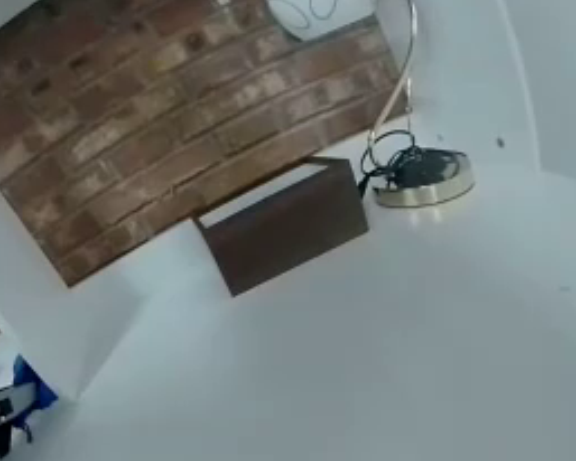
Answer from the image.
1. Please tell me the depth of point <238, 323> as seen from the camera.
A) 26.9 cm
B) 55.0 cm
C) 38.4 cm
C
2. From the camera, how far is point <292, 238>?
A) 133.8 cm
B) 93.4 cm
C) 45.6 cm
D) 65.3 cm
C
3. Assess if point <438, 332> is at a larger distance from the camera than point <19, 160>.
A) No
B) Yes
A
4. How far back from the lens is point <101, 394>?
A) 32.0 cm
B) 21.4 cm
A
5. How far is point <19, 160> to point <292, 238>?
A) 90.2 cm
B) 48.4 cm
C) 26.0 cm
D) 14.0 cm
B
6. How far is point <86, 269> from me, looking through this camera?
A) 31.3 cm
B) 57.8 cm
B
